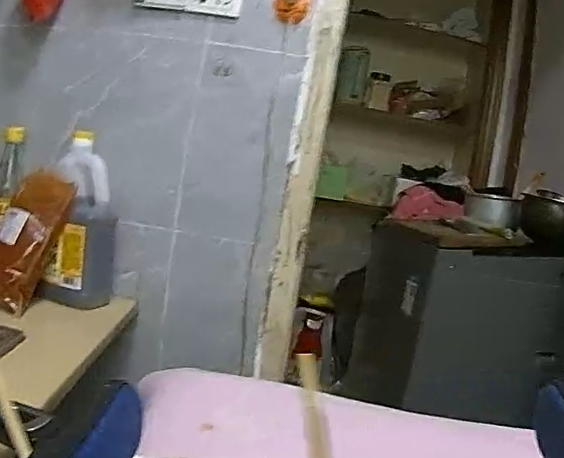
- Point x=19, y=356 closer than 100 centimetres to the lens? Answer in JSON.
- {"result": true}
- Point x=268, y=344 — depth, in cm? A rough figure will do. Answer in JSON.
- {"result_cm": 84}
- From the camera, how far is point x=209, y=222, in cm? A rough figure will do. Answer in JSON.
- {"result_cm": 81}
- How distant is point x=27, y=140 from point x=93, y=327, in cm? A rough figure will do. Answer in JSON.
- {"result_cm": 34}
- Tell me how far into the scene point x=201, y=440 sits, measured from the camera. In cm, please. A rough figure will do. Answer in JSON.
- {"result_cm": 41}
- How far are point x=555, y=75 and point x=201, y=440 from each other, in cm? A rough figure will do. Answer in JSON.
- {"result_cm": 175}
